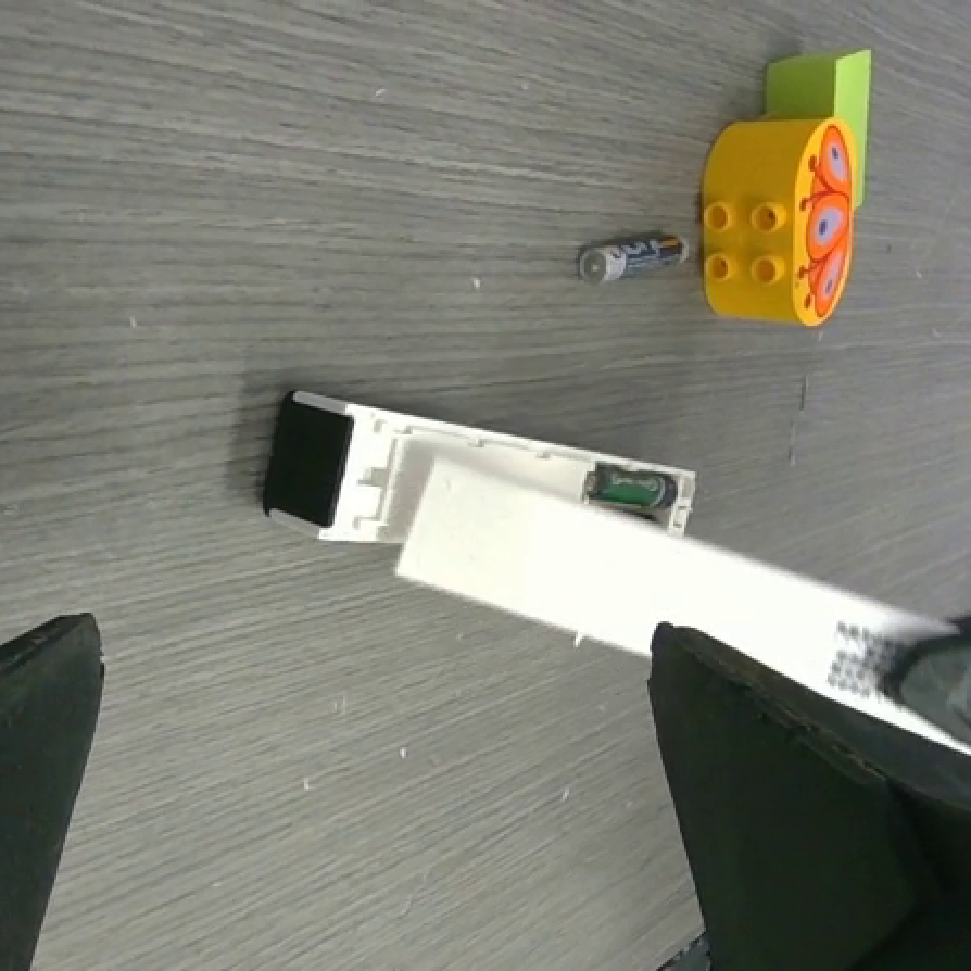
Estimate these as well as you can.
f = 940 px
> What is the lateral distance, with direction, from the gripper tips to the dark green battery at pixel (x=641, y=489)?
Right: 0.077 metres
> In a straight line, how far is the orange-yellow toy at pixel (x=783, y=161) from the fingertips?
Around 0.218 metres
> How should I move, left or right, to get my gripper in line with the lime-green block at pixel (x=813, y=81)?
Right
> Could you work out how far sideways the hand has to go to line up with the white strip at pixel (x=539, y=555)?
Right: 0.036 metres
